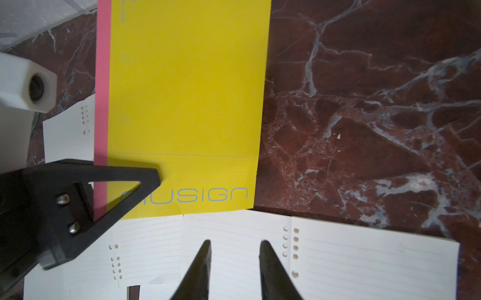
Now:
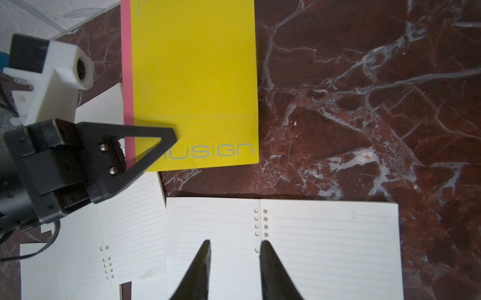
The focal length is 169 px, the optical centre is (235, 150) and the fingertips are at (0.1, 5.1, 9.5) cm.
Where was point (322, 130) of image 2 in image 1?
[371, 148]
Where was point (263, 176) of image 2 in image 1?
[296, 191]
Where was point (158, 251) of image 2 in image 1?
[171, 257]
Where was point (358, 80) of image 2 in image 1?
[421, 95]
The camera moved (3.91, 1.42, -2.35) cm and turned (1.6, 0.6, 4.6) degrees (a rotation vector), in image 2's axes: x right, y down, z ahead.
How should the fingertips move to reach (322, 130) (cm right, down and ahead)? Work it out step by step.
Same point in image 1: (371, 148)
Lens distortion: small
Without the rotation = (371, 148) rotated by (-1.6, -0.6, -4.6) degrees = (368, 142)
Shift in x = 368 - 322 = 46 px
Pixels from centre = 368 - 235 = 133 px
Depth = (focal length * move right - pixels from centre * move ahead) / shift = (169 * 3.91 - 133 * (-2.35)) / 46 = (660.79 - (-312.55)) / 46 = 973.34 / 46 = 21.2 cm
Right of the camera = (x - centre x) * depth / focal length = (322 - 235) * 21.2 / 169 = 10.9 cm
Down from the camera = (y - centre y) * depth / focal length = (130 - 150) * 21.2 / 169 = -2.5 cm
From the fingertips = (right, down, depth) - fingertips = (10.9, -2.5, 21.2) - (0.1, 5.1, 9.5) = (10.8, -7.6, 11.7) cm
Would closing now pinch that exact spot? no
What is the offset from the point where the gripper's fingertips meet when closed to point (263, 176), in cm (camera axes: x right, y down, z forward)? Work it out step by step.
Same point in image 1: (296, 191)
Lens distortion: small
Without the rotation = (296, 191) rotated by (-1.6, -0.6, -4.6) degrees = (298, 191)
Shift in x = 298 - 263 = 35 px
Pixels from centre = 298 - 235 = 63 px
Depth = (focal length * move right - pixels from centre * move ahead) / shift = (169 * 3.91 - 63 * (-2.35)) / 35 = (660.79 - (-148.05)) / 35 = 808.84 / 35 = 23.1 cm
Right of the camera: about 3.8 cm
Down from the camera: about 3.3 cm
From the fingertips = (right, down, depth) - fingertips = (3.8, 3.3, 23.1) - (0.1, 5.1, 9.5) = (3.7, -1.8, 13.6) cm
Would closing now pinch that exact spot? no
